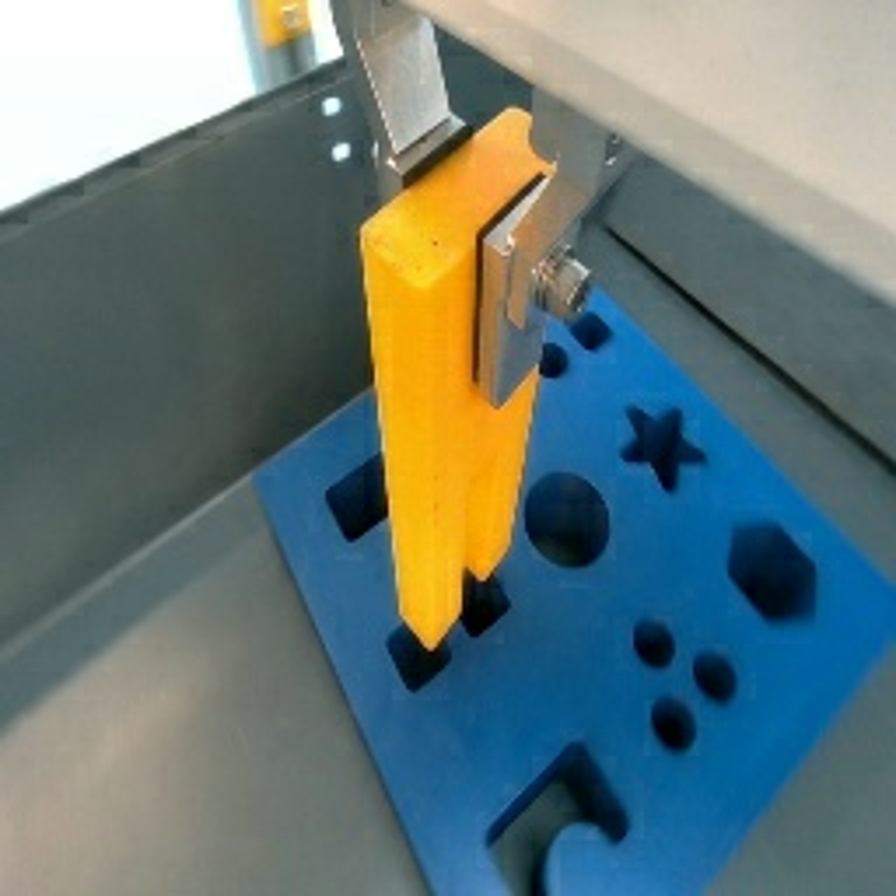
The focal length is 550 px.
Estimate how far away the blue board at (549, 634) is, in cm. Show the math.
Physical size ≈ 23.3 cm
Edges: (359, 720), (816, 515)
Apparent size = √((816 − 359)² + (720 − 515)²) = 501 px
Distance = focal length × physical size / apparent size = 550 × 23.3 / 501 = 25.6 cm
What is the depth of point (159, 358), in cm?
29.2
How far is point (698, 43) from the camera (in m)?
0.064
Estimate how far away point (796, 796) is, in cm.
25.6
